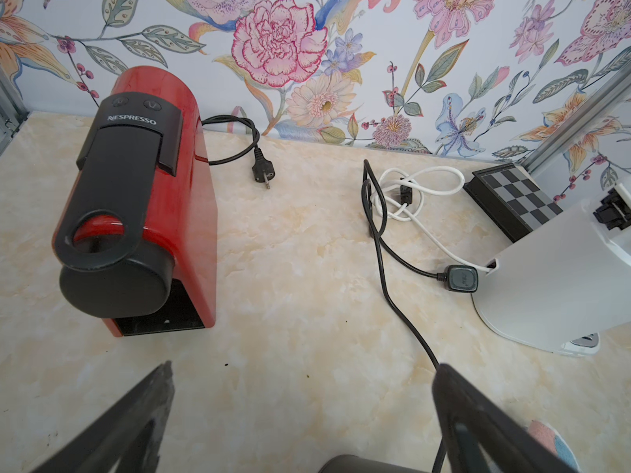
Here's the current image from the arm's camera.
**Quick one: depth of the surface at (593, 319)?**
34.7 cm

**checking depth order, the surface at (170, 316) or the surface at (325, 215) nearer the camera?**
the surface at (170, 316)

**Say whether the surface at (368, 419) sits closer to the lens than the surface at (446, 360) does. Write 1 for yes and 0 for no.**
1

